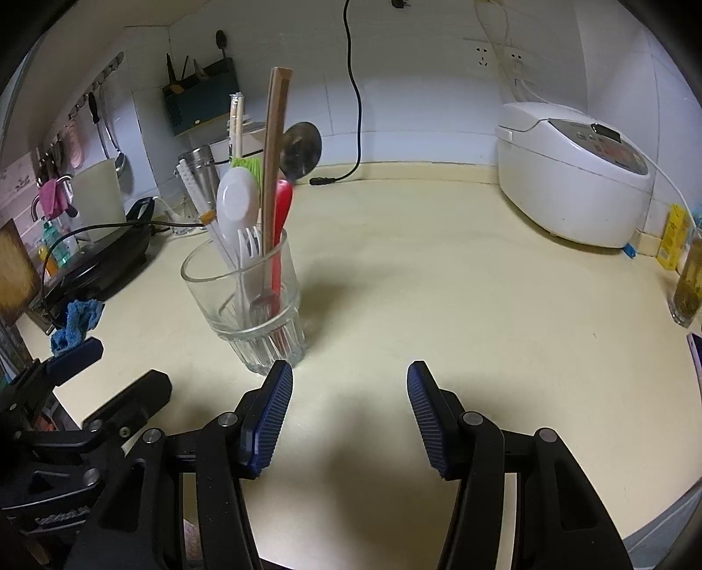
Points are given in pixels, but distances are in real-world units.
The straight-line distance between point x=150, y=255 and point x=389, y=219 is 53 centimeters.
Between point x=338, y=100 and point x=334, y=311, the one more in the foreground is point x=334, y=311.
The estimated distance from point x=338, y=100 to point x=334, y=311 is 54 centimeters.
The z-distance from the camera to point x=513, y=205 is 44 centimeters.
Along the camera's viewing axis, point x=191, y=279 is 16 centimeters out.
